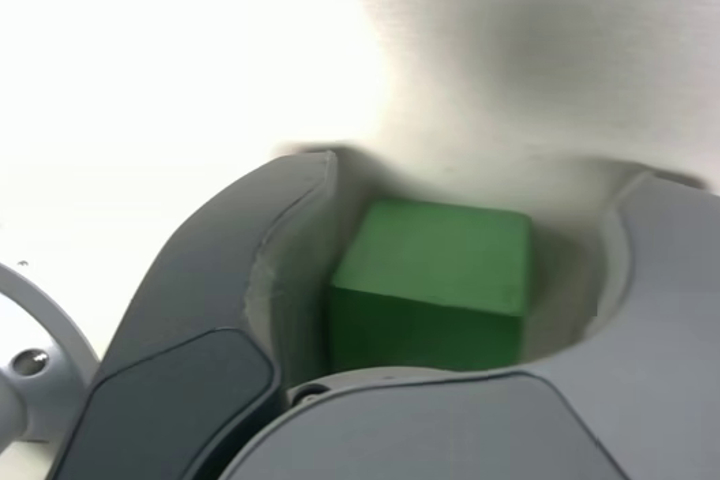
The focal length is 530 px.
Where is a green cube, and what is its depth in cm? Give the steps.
Position in the image: (431, 281)
Opposite edges: (330, 284), (529, 284)
Span in pixels = 529 − 330 = 199 px
True span ≈ 4.1 cm
Distance from the camera = focal length × true span ÷ span in pixels = 530 × 4.1 ÷ 199 = 10.9 cm
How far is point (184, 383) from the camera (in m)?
0.068
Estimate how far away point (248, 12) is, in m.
0.129
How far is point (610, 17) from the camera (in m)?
0.105
